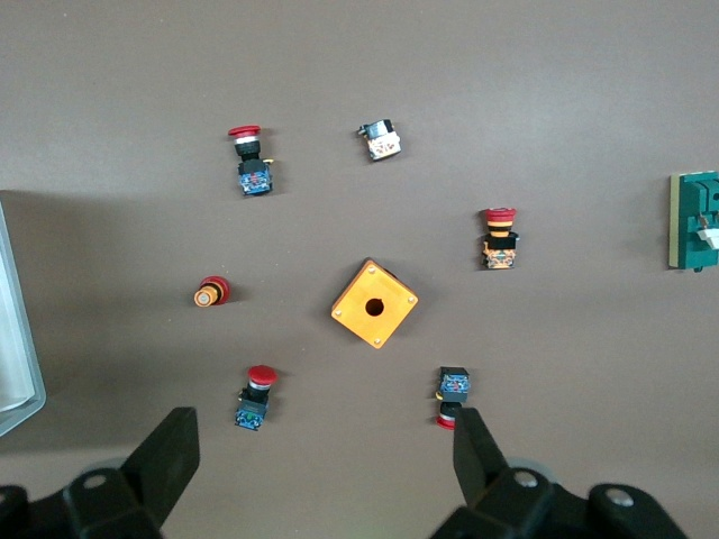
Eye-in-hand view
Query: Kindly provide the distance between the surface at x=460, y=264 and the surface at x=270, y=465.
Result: 38.4 cm
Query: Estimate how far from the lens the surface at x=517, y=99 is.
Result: 53.5 cm
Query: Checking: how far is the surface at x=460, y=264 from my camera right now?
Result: 56.9 cm
